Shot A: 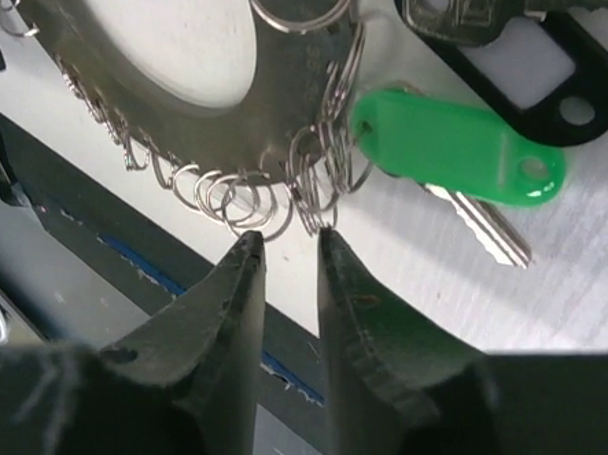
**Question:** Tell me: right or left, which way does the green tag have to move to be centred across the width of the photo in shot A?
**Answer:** Left.

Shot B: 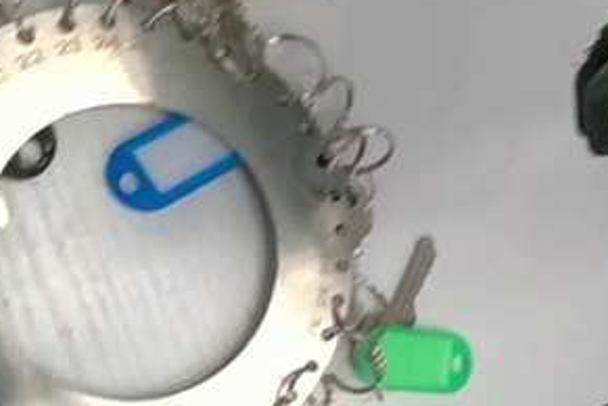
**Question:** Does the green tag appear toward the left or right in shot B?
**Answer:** Right.

